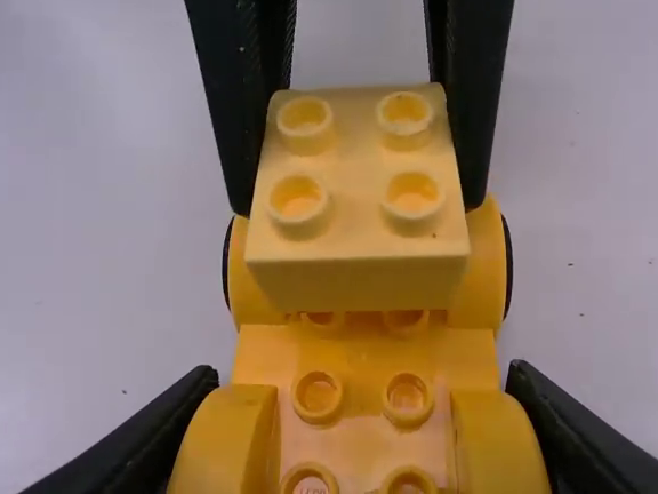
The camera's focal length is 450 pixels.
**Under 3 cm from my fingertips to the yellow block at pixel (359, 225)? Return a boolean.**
False

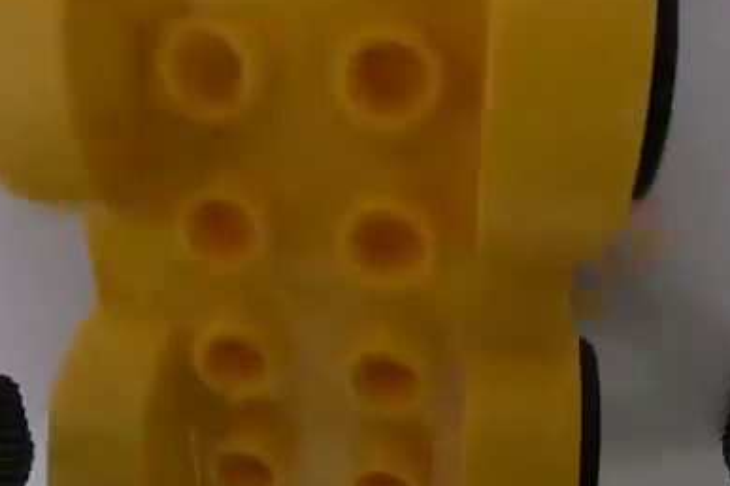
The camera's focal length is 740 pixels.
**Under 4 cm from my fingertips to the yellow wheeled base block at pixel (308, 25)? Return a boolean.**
False

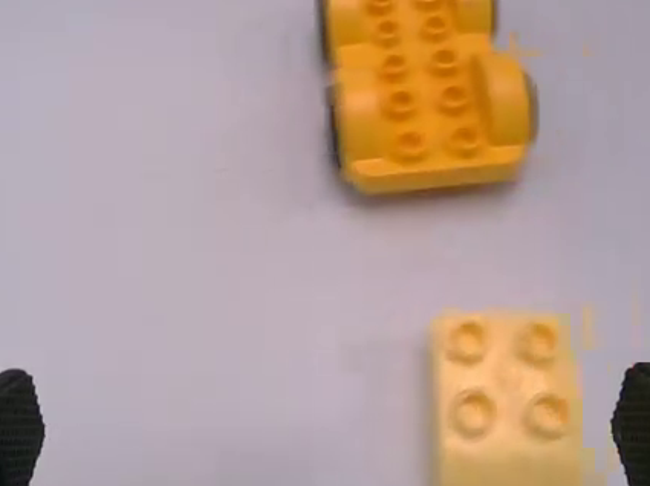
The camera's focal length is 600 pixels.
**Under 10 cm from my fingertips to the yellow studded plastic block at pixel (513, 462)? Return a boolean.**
True

